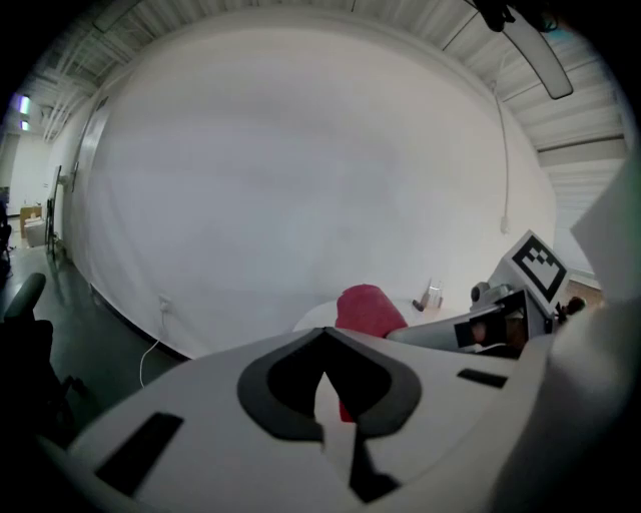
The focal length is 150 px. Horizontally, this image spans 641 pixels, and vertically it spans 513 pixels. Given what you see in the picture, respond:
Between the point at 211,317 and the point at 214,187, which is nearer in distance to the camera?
the point at 214,187

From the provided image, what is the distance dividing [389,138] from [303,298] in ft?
2.262

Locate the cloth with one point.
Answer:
(368, 307)

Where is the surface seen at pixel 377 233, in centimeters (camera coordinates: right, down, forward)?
(20.2, -8.5, 52.9)

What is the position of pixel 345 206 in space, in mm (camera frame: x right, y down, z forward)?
(81, -174, 503)

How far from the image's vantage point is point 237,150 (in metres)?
0.430

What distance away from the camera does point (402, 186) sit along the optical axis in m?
0.500

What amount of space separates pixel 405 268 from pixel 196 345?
0.998 metres

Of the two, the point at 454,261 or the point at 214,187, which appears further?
the point at 454,261

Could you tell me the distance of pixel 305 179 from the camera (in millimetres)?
476

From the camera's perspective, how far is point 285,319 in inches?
21.75

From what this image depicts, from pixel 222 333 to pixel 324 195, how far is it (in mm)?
687

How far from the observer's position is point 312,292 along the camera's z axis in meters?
0.546

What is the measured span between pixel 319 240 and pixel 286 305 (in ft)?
0.881

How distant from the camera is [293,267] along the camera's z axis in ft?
1.729

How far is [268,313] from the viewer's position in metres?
0.545

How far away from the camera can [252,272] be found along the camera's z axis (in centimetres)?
51.8
